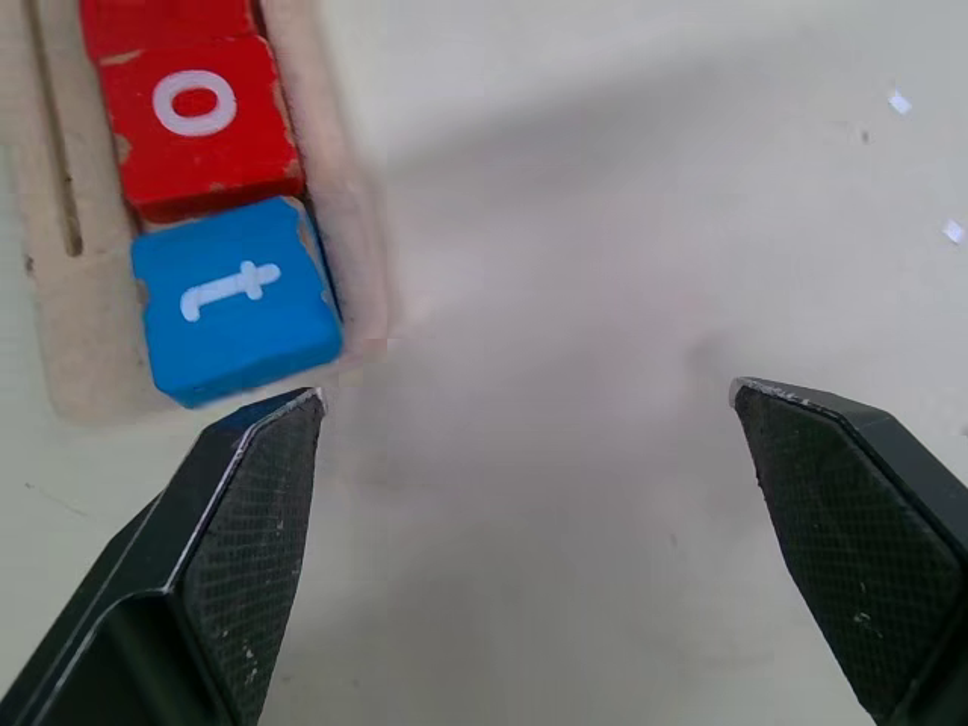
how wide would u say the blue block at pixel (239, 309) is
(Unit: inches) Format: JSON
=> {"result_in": 1.2}
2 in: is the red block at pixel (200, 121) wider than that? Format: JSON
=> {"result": false}
